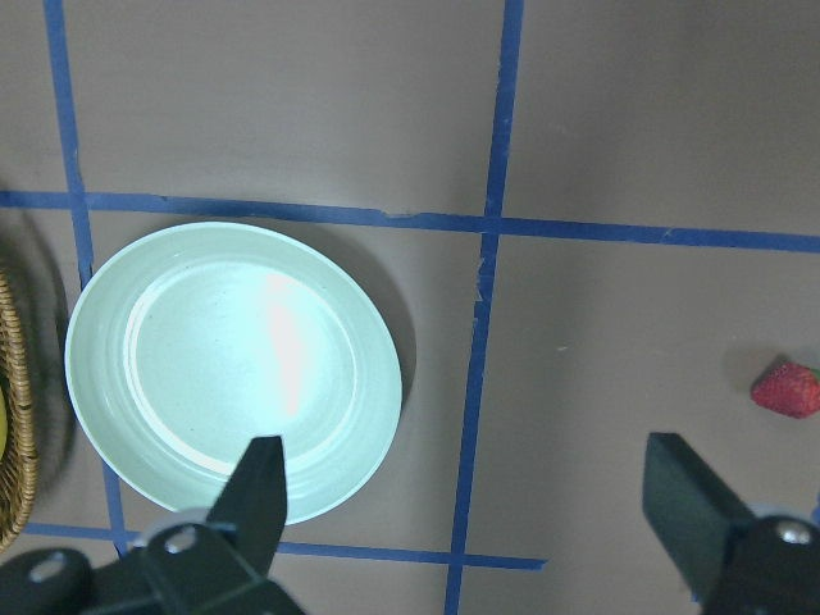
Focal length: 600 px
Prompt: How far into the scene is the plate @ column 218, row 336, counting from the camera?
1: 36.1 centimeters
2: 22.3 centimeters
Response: 1

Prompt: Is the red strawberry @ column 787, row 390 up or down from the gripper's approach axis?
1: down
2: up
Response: 1

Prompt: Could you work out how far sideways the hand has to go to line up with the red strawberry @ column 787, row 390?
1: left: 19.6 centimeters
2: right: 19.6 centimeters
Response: 2

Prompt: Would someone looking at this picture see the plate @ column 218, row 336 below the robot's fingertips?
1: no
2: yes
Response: 1

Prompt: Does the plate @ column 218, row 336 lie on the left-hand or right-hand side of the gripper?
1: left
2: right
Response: 1

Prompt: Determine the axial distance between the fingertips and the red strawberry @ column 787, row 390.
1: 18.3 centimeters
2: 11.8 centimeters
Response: 1

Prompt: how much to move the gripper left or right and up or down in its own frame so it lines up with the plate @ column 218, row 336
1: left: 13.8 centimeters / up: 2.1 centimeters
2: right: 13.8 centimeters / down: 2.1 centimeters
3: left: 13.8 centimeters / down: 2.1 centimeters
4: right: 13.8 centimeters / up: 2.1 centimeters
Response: 3

